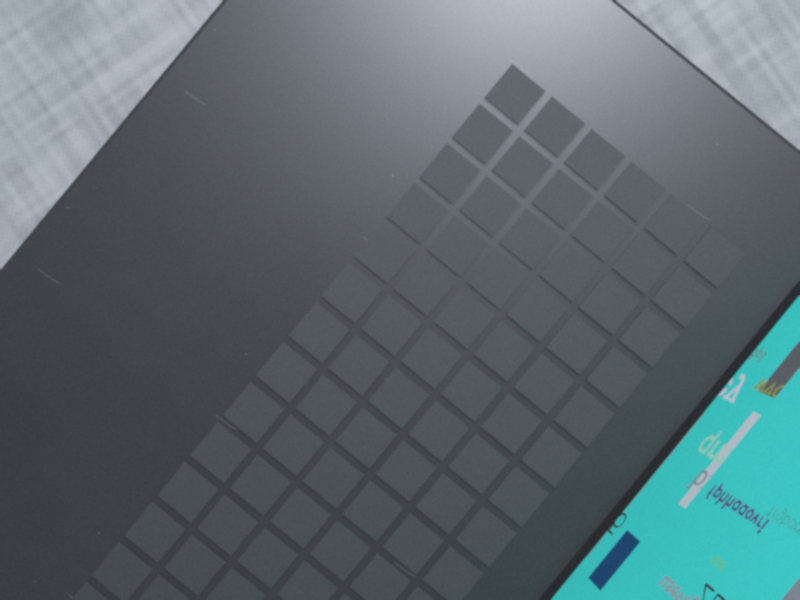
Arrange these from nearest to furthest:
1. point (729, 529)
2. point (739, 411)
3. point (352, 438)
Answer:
point (729, 529), point (739, 411), point (352, 438)

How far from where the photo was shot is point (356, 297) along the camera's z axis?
42.2 centimetres

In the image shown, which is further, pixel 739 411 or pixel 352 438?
pixel 352 438

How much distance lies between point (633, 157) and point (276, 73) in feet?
0.45

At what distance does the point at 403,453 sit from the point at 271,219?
99mm

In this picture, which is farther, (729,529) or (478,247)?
(478,247)

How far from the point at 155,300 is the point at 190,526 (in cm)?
8.4

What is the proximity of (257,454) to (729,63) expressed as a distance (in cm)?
23.1

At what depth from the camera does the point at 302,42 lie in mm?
424

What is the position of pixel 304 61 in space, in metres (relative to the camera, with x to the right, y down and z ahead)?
(-0.035, -0.088, 0.424)

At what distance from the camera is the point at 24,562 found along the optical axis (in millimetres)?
422

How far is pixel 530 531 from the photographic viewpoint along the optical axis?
0.42 meters

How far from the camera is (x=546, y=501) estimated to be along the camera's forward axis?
422 millimetres

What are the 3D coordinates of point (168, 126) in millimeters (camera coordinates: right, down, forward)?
(-86, -64, 424)

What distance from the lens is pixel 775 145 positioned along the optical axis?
0.42 meters

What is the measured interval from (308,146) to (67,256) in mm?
98

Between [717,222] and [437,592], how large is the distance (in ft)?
0.56

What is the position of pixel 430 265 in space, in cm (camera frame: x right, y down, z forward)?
(1.1, -1.3, 42.2)

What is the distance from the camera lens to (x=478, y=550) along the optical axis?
42.1 centimetres

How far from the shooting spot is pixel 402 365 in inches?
16.65

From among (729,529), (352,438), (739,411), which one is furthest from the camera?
(352,438)

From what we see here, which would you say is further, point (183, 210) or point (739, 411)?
point (183, 210)

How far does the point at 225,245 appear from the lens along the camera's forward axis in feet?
1.39
